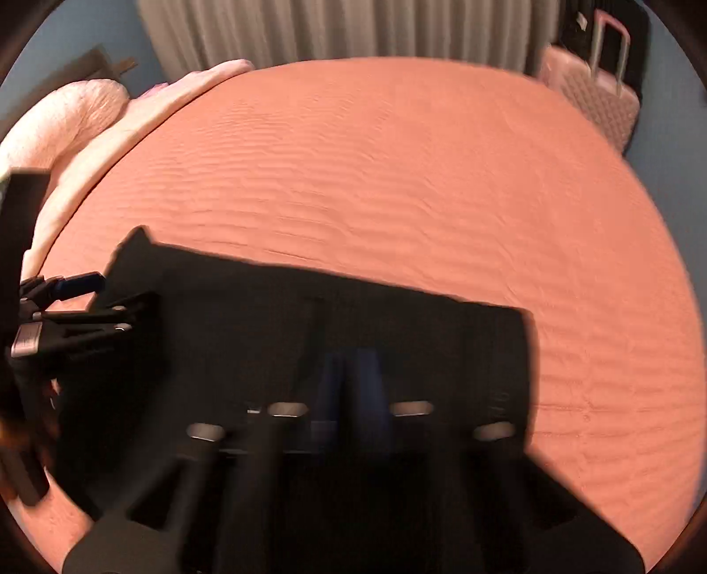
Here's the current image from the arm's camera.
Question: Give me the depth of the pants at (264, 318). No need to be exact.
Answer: 17 cm

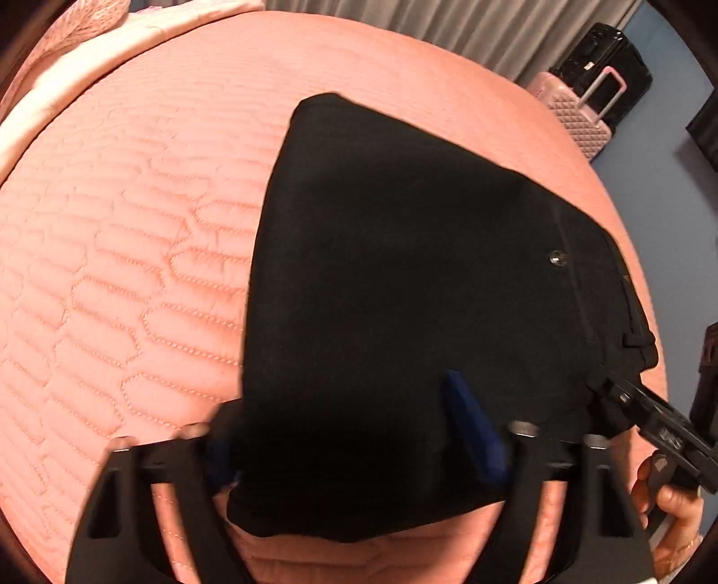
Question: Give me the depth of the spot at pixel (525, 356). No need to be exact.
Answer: 15 cm

